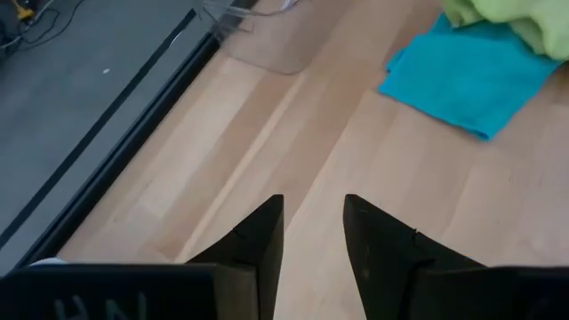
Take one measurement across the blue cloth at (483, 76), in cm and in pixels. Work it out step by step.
Real span ≈ 14.3 cm
Edge pixels: (410, 43), (530, 98)
Apparent span = √((530 − 410)² + (98 − 43)²) = 132 px
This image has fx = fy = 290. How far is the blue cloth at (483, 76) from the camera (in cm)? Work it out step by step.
Depth = focal length × real span / apparent span = 290 × 14.3 / 132 = 31.4 cm
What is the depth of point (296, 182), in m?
0.332
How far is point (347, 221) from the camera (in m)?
0.099
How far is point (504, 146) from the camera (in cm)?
30.1
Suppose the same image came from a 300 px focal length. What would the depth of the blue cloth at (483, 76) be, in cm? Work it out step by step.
Depth = focal length × real span / apparent span = 300 × 14.3 / 132 = 32.5 cm
